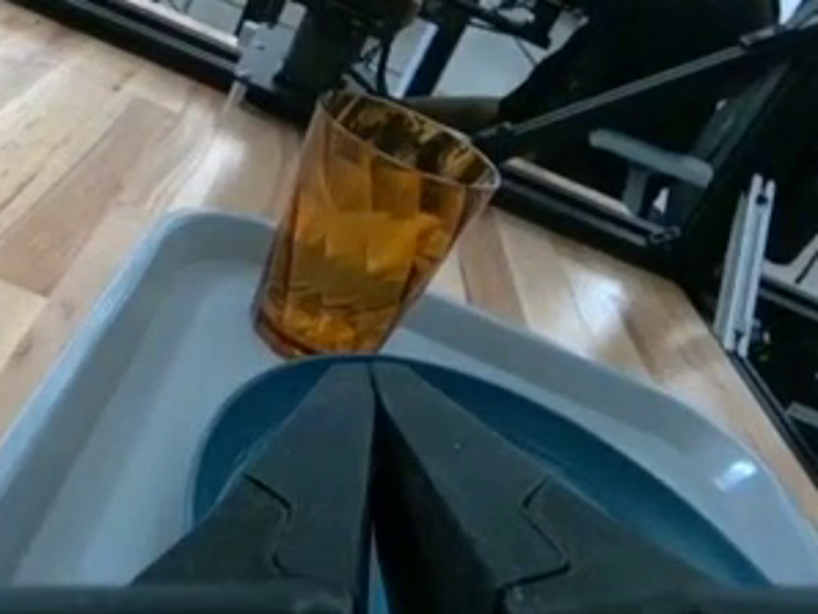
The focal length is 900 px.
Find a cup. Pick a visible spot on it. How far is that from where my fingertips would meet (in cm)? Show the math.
Where the fingertips would meet: at (378, 408), depth ≈ 11.0 cm
Cup: at (395, 180), depth ≈ 39.9 cm
Ahead = object depth − fingertip depth = 39.9 − 11.0 = 28.9 cm
Right of the fingertips ≈ 3.4 cm
Down from the fingertips ≈ -5.1 cm
Distance = √(ahead² + right² + down²) = √(28.9² + 3.4² + (-5.1)²) = 29.5 cm
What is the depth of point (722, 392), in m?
0.616
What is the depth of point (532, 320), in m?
0.589
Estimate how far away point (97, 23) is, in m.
0.735
